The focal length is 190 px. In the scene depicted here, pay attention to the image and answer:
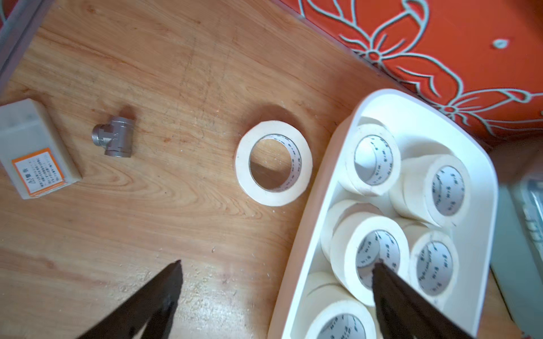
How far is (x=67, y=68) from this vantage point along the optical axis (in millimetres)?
237

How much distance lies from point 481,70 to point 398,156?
20.9cm

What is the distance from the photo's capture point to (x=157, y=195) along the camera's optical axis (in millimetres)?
261

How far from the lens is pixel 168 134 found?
26.8 centimetres

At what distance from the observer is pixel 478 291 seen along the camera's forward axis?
12.67 inches

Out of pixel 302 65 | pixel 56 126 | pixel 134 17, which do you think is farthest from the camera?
pixel 302 65

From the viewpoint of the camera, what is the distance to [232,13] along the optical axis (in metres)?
0.301

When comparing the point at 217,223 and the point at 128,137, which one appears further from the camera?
the point at 217,223

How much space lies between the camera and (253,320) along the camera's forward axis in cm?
29.3

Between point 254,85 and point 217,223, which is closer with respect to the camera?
point 217,223

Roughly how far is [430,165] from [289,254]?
0.275 meters

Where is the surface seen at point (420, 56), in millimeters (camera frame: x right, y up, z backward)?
(270, 186, -351)

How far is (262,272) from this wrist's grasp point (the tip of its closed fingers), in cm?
23.2

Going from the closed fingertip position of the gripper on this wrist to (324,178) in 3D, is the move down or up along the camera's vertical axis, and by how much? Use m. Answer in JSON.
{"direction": "up", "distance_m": 0.031}

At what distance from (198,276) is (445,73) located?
0.547 m

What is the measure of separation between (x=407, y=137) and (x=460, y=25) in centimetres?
16.9

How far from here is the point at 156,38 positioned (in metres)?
0.267

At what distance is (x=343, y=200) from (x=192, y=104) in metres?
0.289

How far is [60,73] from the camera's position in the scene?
235 millimetres

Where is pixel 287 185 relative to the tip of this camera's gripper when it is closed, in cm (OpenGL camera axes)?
(2.0, 2.0, -19.7)

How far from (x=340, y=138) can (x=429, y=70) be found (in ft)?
0.884

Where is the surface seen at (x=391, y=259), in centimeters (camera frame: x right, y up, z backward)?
(18.3, -14.0, -29.7)

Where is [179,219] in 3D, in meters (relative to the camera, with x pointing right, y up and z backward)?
(-0.133, -0.073, -0.268)

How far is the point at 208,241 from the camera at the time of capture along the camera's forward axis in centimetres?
27.9

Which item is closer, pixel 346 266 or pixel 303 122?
pixel 346 266

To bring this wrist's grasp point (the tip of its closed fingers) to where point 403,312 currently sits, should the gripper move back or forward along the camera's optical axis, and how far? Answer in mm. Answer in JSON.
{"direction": "back", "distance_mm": 26}

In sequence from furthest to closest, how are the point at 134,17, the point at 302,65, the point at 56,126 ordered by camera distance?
the point at 302,65 > the point at 134,17 > the point at 56,126
